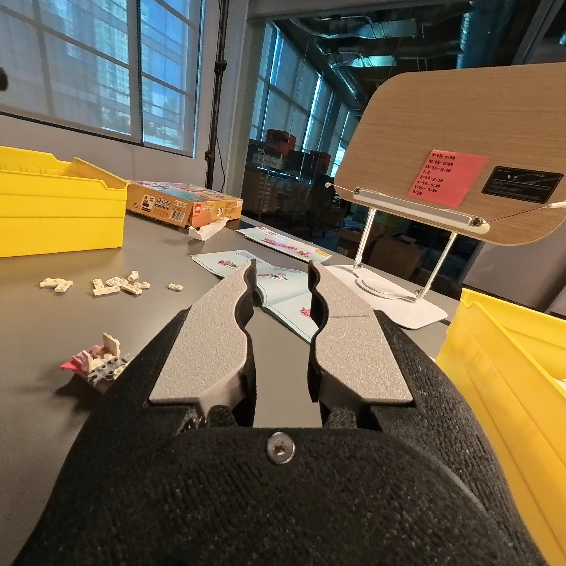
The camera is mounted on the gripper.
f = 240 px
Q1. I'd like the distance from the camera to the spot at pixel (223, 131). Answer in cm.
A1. 325.1 centimeters

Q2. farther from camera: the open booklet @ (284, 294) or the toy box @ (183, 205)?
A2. the toy box

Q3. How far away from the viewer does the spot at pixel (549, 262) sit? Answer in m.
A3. 2.916 meters

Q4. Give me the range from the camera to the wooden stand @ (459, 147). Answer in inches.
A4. 14.4 inches

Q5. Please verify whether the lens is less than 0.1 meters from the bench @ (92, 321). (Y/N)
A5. N

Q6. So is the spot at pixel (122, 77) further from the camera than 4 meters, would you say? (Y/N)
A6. N

